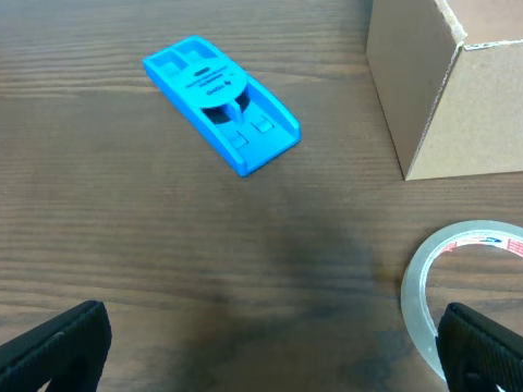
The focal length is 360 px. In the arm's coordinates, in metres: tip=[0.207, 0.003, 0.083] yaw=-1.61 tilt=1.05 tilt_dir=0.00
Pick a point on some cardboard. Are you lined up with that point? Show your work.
Cardboard: pixel (499, 103)
Spot straight below the gripper: (281, 371)
Gap right in the image ≈ 0.112 m
Gap up in the image ≈ 0.110 m
Image right, in the arm's axes = (cos(yaw), sin(yaw)) = (cos(-1.61), sin(-1.61)) = (-0.039, -0.999)
Image up, in the arm's axes = (-sin(yaw), cos(yaw)) = (0.999, -0.039)
Move = gap right · image right + gap up · image up = 0.112 · (-0.039, -0.999) + 0.110 · (0.999, -0.039) = (0.106, -0.116) m
Target = tip + move = (0.207, 0.003) + (0.106, -0.116) = (0.313, -0.113) m
Distance to move = √(0.106² + (-0.116)²) = 0.157 m
Lined up (within 0.02 m)? 0.157 ≥ 0.02, so no
